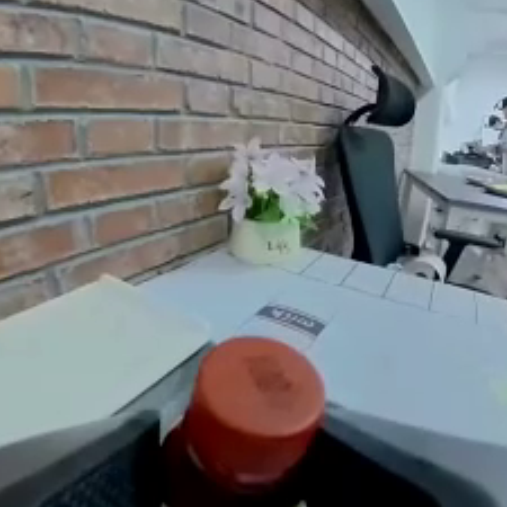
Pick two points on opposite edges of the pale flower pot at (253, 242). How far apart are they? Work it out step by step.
Actual size: about 11.7 cm
Opposite edges: (230, 244), (298, 241)
Apparent size = sqrt((298 - 230)^2 + (244 - 241)^2) = 68 px
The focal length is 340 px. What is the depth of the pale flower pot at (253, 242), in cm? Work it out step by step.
Distance = focal length * actual size / apparent size = 340 * 11.7 / 68 = 58.5 cm
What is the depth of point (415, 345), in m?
0.365
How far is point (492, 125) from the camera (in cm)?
319.1
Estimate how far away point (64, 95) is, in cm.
35.3
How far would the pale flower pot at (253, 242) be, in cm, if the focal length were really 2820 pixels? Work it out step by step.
Distance = focal length * actual size / apparent size = 2820 * 11.7 / 68 = 485.2 cm
